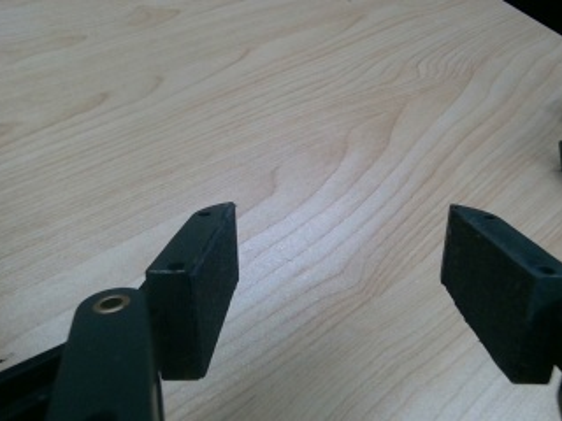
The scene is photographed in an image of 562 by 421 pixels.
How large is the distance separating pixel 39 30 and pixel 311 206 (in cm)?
20.7

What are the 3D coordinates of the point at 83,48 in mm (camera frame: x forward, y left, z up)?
(242, 122, 100)

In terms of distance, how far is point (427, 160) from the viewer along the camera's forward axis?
0.221 m

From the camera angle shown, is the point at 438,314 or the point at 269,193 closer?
the point at 438,314

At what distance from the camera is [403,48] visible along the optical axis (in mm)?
288

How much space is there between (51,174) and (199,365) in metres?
0.152

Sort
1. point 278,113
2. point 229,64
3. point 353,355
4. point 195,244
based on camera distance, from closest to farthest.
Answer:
point 195,244 < point 353,355 < point 278,113 < point 229,64

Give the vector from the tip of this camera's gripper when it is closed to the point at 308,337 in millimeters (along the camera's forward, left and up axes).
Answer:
(43, 5, -45)

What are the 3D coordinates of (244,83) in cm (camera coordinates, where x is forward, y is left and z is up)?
(24.1, 2.2, 8.0)

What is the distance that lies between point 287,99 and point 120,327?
0.198 metres

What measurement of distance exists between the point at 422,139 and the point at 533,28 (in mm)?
219

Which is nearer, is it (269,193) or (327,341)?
(327,341)

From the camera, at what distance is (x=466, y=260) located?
8.7cm

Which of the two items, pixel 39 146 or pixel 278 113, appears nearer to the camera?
pixel 39 146

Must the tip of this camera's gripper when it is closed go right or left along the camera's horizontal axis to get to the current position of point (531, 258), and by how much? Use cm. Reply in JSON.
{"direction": "right", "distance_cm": 3.1}

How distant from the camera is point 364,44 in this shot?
0.930 feet

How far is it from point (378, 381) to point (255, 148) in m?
0.131

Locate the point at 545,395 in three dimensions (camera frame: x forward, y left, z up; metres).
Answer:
(0.152, -0.111, -0.078)

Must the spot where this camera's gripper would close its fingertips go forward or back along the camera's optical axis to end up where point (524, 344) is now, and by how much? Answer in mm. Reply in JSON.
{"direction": "back", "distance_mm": 44}

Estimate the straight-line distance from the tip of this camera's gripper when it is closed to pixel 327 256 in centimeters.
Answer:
6.7

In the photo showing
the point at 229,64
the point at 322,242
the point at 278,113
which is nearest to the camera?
the point at 322,242

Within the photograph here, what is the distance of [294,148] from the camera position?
0.214m

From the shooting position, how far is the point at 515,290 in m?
0.070

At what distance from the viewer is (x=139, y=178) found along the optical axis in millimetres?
191

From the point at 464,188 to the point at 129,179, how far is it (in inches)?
7.09

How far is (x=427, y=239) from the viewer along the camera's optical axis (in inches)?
7.45

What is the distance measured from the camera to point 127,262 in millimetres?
166
